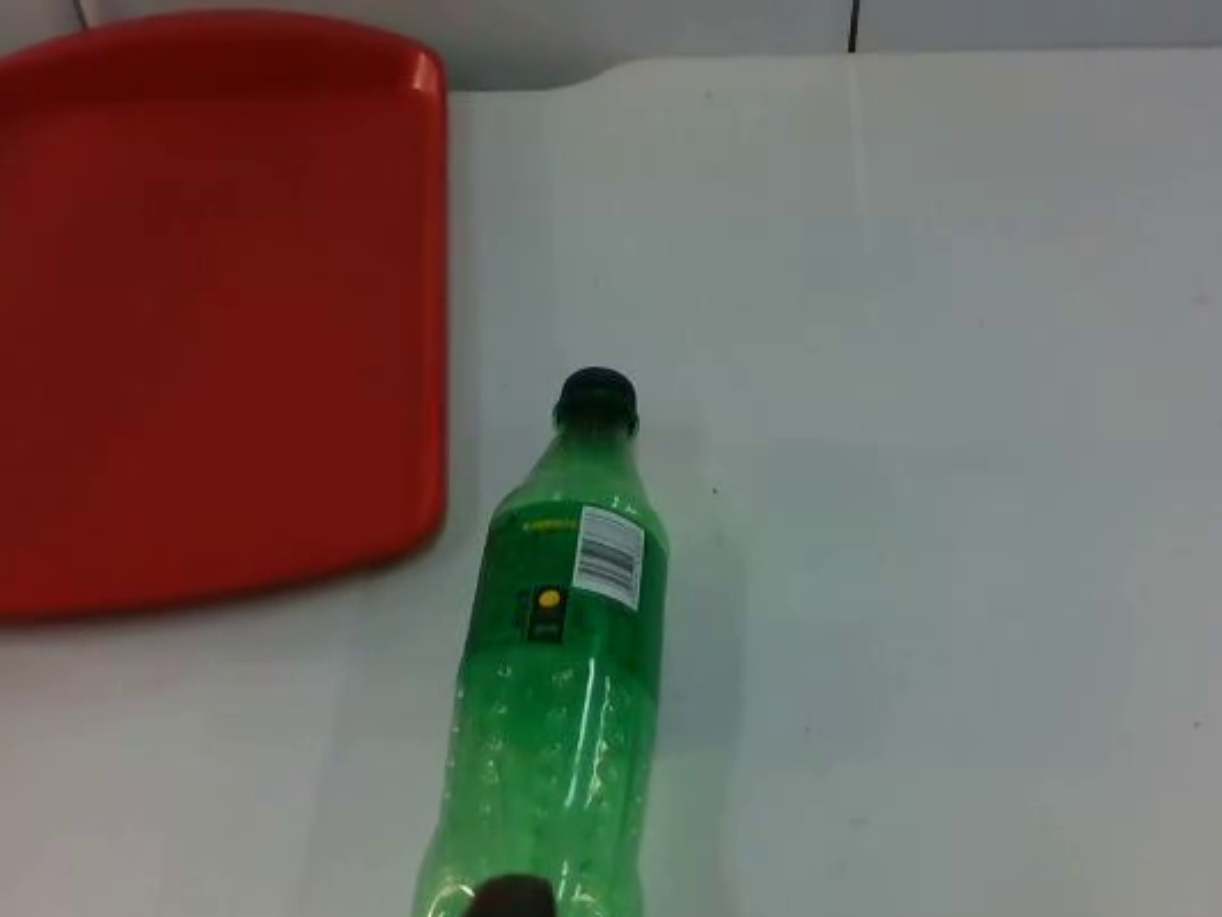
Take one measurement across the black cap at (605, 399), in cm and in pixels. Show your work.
Physical size ~ 2.8 cm
Opposite edges: (561, 394), (636, 403)
Size in the image = sqrt((636 - 561)**2 + (403 - 394)**2) = 76 px
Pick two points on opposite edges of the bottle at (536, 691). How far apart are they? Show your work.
Physical size ~ 6.0 cm
Opposite edges: (458, 676), (654, 714)
Size in the image = sqrt((654 - 458)**2 + (714 - 676)**2) = 200 px
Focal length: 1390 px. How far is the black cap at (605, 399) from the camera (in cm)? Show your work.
Depth = focal length * physical size / size in the image = 1390 * 2.8 / 76 = 51.2 cm
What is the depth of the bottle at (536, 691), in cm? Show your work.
Depth = focal length * physical size / size in the image = 1390 * 6.0 / 200 = 41.7 cm
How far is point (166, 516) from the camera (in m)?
0.53
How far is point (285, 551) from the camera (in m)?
0.51
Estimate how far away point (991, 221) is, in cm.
62.9
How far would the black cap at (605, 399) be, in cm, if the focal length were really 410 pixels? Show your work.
Depth = focal length * physical size / size in the image = 410 * 2.8 / 76 = 15.1 cm
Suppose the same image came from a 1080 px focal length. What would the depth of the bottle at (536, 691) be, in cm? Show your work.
Depth = focal length * physical size / size in the image = 1080 * 6.0 / 200 = 32.4 cm
